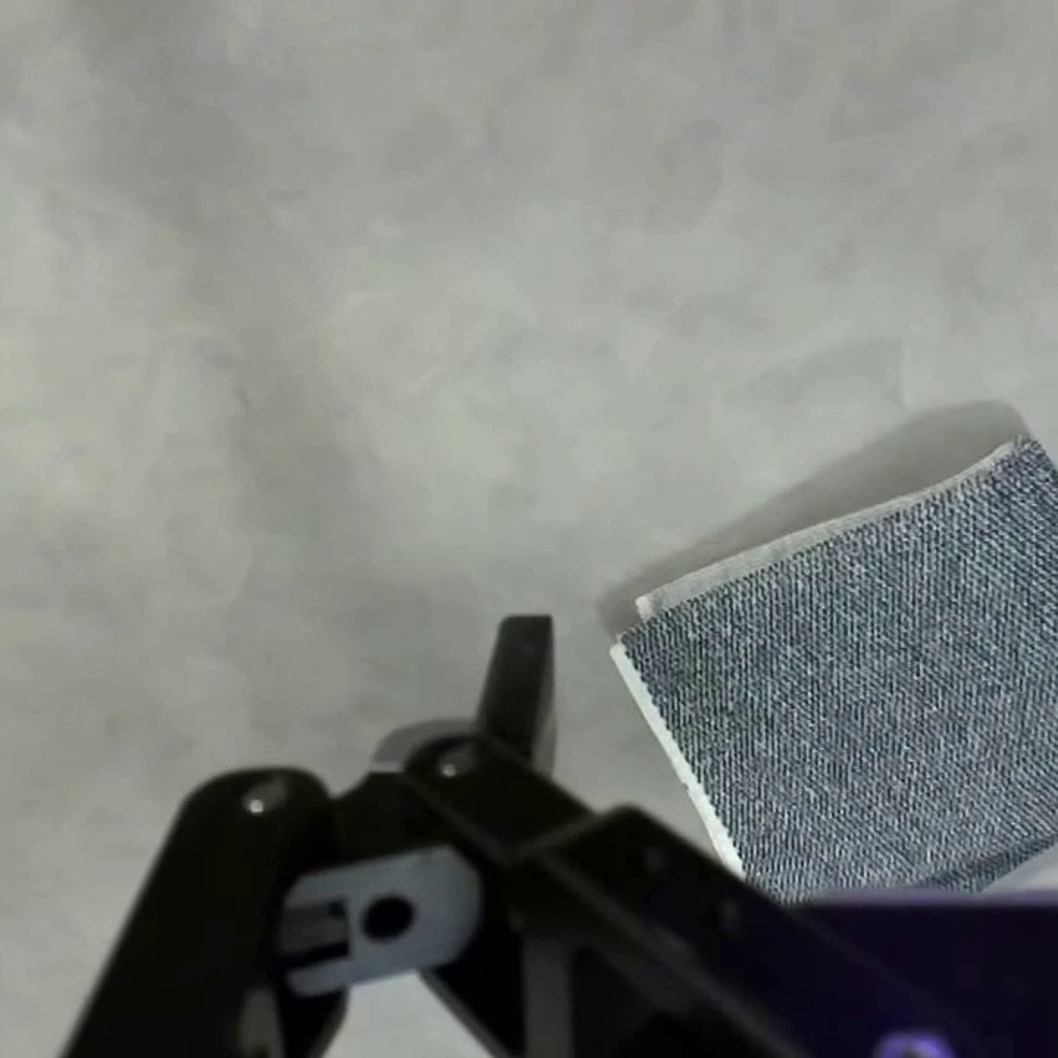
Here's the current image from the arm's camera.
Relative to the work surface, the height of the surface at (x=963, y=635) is 45 mm.
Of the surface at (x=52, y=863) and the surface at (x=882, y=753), the surface at (x=52, y=863) is lower.
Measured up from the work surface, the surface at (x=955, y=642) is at 44 mm.
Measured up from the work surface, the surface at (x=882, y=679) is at 39 mm.
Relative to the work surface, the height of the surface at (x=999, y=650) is 47 mm.
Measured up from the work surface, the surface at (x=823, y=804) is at 38 mm.
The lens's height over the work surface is 490 mm.
